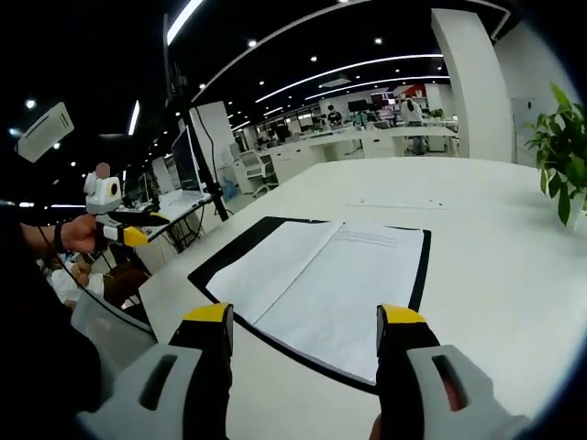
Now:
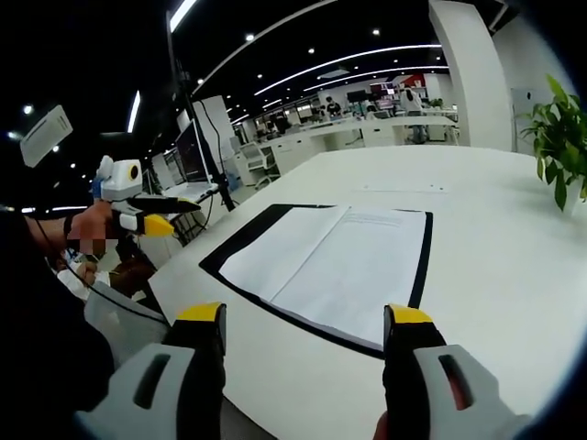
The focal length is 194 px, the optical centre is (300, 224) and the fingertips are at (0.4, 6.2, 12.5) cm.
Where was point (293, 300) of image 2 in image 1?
[278, 324]
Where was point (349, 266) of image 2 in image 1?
[340, 289]
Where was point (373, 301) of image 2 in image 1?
[363, 328]
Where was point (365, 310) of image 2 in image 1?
[355, 339]
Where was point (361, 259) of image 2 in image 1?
[353, 282]
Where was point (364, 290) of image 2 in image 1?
[354, 315]
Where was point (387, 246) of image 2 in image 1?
[381, 267]
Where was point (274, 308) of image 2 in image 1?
[259, 332]
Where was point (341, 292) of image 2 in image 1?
[330, 317]
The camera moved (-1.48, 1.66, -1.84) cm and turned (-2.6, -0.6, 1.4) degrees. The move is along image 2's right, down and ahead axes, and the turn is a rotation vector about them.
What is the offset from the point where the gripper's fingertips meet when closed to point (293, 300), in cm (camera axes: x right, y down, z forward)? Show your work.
Same point in image 1: (278, 324)
Lens distortion: too large to triangulate
Depth: about 26.9 cm
Right of the camera: about -1.1 cm
Down from the camera: about 11.0 cm
Offset = (right, down, depth) - fingertips = (-1.1, 11.0, 26.9) - (0.4, 6.2, 12.5) = (-1.5, 4.8, 14.4) cm
Would closing now pinch that exact spot? no
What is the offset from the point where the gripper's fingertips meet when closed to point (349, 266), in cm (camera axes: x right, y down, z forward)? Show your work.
Same point in image 1: (340, 289)
Lens distortion: too large to triangulate
Depth: about 29.7 cm
Right of the camera: about 7.8 cm
Down from the camera: about 6.6 cm
Offset = (right, down, depth) - fingertips = (7.8, 6.6, 29.7) - (0.4, 6.2, 12.5) = (7.4, 0.4, 17.2) cm
Would closing now pinch that exact spot? no
